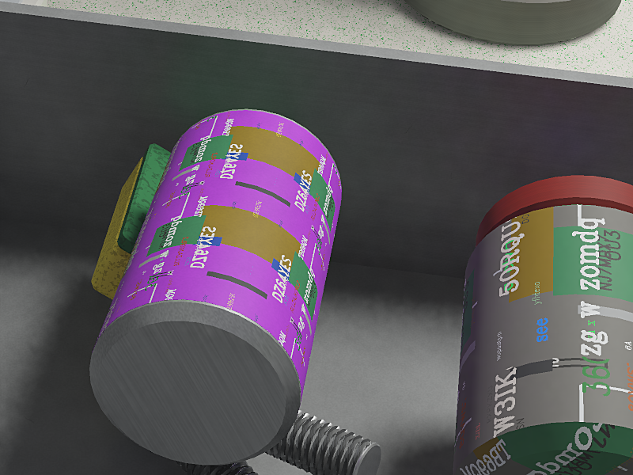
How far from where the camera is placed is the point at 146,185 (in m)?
0.560

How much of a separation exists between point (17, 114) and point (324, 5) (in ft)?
0.818

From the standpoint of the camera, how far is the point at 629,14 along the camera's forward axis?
2.710 ft

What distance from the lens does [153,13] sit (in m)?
0.796

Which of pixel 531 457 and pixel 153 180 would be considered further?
pixel 153 180

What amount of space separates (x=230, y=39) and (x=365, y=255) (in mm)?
127

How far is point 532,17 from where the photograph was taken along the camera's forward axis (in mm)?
779

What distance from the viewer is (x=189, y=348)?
42.5 centimetres

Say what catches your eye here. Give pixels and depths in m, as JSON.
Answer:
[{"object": "can", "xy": [221, 292], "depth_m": 0.426}]

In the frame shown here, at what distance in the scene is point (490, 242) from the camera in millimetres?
509

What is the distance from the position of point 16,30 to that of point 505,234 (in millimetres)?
224

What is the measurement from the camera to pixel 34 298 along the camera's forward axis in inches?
24.64

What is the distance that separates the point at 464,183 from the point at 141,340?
22.8 cm

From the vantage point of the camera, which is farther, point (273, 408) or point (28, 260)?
point (28, 260)

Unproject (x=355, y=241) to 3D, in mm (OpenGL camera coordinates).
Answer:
(18, -2, -645)

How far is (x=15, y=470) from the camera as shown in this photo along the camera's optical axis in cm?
55.8

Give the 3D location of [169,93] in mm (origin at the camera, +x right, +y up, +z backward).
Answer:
(-62, 61, -600)

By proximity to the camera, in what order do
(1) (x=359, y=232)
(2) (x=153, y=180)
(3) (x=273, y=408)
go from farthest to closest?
(1) (x=359, y=232) → (2) (x=153, y=180) → (3) (x=273, y=408)
